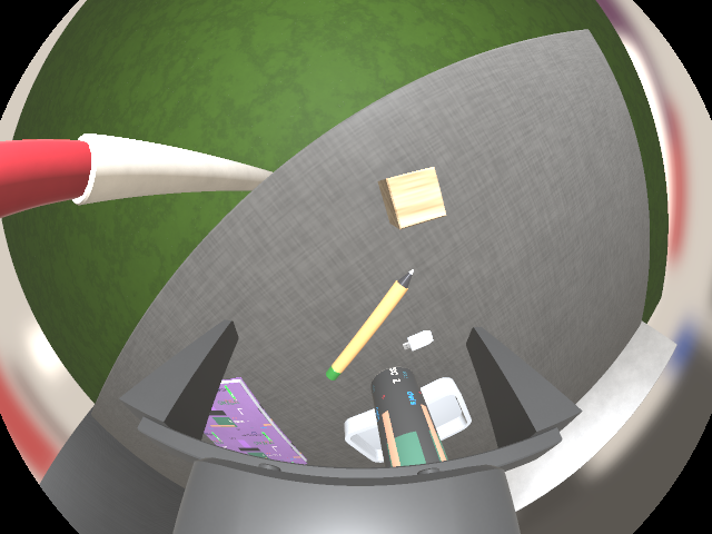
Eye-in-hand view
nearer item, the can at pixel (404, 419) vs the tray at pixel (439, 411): can
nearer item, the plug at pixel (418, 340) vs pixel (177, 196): plug at pixel (418, 340)
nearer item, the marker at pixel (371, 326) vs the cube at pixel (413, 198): cube
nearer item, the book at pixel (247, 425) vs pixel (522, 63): pixel (522, 63)
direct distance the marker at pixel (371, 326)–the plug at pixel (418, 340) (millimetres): 56
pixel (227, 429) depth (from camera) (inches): 10.4
